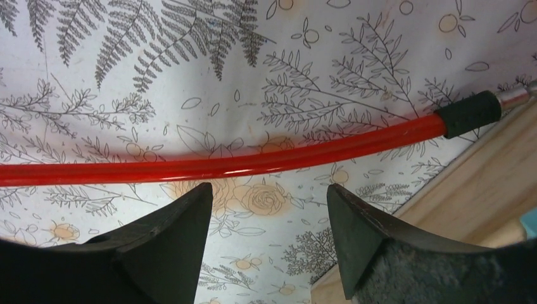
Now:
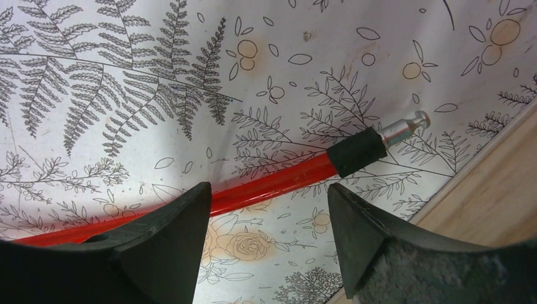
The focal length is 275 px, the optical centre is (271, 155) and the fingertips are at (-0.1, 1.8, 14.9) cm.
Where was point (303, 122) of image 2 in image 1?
[334, 70]
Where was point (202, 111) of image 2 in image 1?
[236, 51]
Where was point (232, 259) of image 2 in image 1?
[246, 212]
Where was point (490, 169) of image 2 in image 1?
[515, 132]
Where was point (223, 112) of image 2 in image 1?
[256, 53]
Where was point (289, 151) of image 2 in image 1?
[316, 100]
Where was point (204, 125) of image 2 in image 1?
[236, 65]
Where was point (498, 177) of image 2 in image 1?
[523, 138]
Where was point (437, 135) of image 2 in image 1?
[465, 95]
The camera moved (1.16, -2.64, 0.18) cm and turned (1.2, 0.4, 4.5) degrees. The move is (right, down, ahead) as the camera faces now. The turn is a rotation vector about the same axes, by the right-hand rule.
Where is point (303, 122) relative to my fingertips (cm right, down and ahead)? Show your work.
Same point in image 1: (334, 70)
Lens distortion: small
Without the rotation = (334, 70) rotated by (-1.2, -0.4, -4.5) degrees = (325, 72)
Shift in y = 72 − 122 = -50 px
Pixels from centre = 72 − 155 = -83 px
Depth = (focal length × move down − pixels from centre × move ahead) ÷ shift = (275 × (-2.64) − (-83) × 0.18) ÷ (-50) = (-726 − (-14.94)) ÷ (-50) = -711.06 ÷ (-50) = 14.2 cm
Right of the camera = (x − centre x) × depth ÷ focal length = (303 − 271) × 14.2 ÷ 275 = 1.7 cm
Down from the camera = (y − centre y) × depth ÷ focal length = (122 − 155) × 14.2 ÷ 275 = -1.7 cm
From the fingertips = (right, down, depth) − fingertips = (1.7, -1.7, 14.2) − (-0.1, 1.8, 14.9) = (1.8, -3.5, -0.7) cm
Would the fingertips close on that exact spot? no
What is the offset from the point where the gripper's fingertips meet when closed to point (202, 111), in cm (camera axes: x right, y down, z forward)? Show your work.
Same point in image 1: (236, 51)
Lens distortion: small
Without the rotation = (236, 51) rotated by (-1.2, -0.4, -4.5) degrees = (227, 61)
Shift in y = 61 − 111 = -50 px
Pixels from centre = 61 − 155 = -94 px
Depth = (focal length × move down − pixels from centre × move ahead) ÷ shift = (275 × (-2.64) − (-94) × 0.18) ÷ (-50) = (-726 − (-16.92)) ÷ (-50) = -709.08 ÷ (-50) = 14.2 cm
Right of the camera = (x − centre x) × depth ÷ focal length = (202 − 271) × 14.2 ÷ 275 = -3.6 cm
Down from the camera = (y − centre y) × depth ÷ focal length = (111 − 155) × 14.2 ÷ 275 = -2.3 cm
From the fingertips = (right, down, depth) − fingertips = (-3.6, -2.3, 14.2) − (-0.1, 1.8, 14.9) = (-3.5, -4.1, -0.7) cm
Would the fingertips close on that exact spot? no
